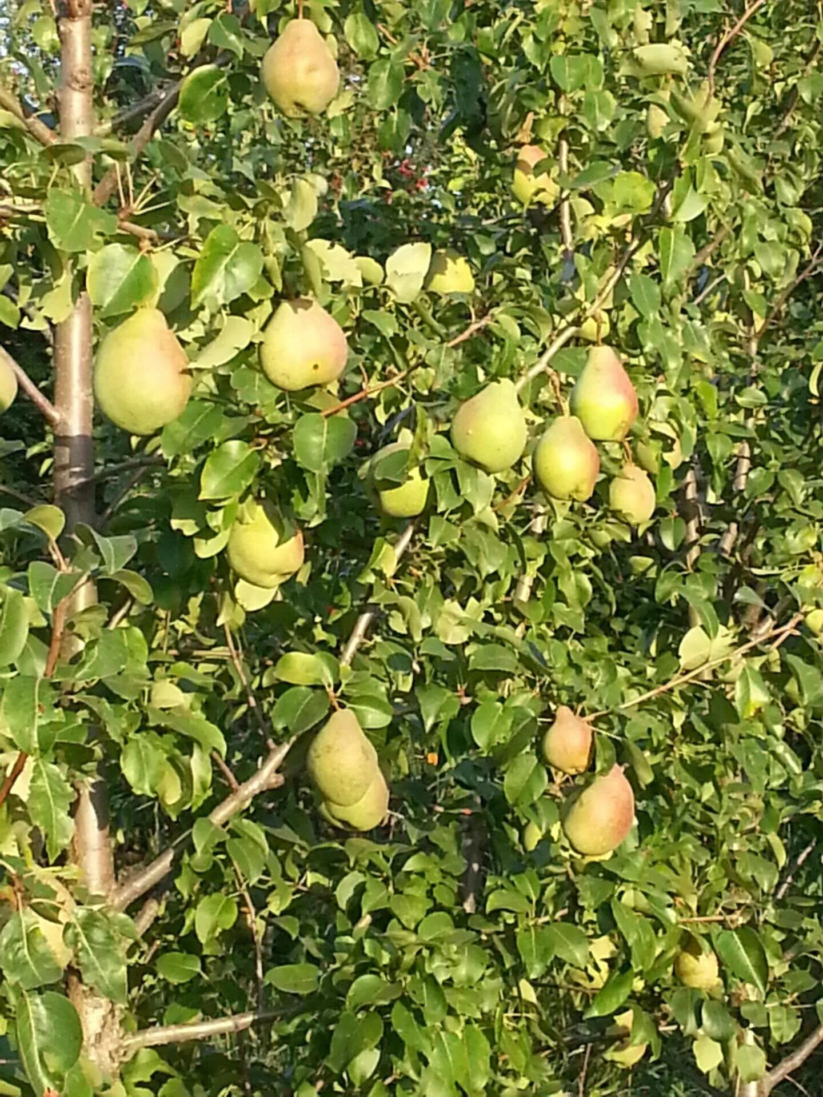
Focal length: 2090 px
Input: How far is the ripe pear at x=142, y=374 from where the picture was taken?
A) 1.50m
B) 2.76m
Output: A
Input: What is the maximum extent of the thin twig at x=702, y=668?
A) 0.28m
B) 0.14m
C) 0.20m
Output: C
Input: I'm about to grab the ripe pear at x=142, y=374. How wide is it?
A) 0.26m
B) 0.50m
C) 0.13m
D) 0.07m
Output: D
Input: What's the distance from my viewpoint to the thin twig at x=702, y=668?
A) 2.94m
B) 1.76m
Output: B
